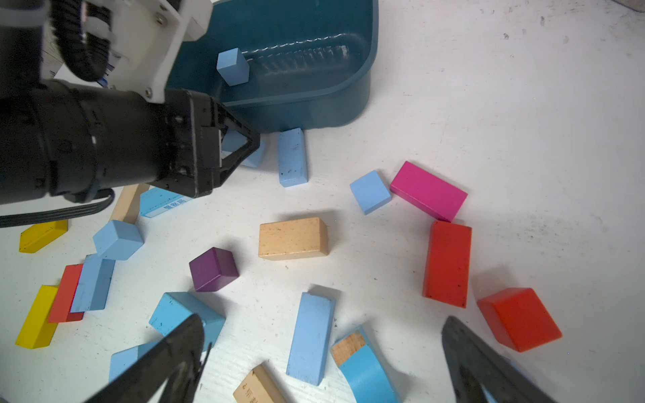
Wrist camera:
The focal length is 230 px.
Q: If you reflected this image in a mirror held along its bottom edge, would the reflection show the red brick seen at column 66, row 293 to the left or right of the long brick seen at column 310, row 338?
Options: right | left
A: left
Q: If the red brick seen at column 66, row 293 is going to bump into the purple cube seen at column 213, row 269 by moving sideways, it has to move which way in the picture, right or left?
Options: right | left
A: right
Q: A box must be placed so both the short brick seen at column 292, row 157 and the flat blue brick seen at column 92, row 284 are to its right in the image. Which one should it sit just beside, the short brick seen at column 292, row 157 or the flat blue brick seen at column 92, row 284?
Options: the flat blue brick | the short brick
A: the flat blue brick
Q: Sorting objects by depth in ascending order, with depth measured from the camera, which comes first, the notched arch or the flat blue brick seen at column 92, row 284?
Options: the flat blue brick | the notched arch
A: the notched arch
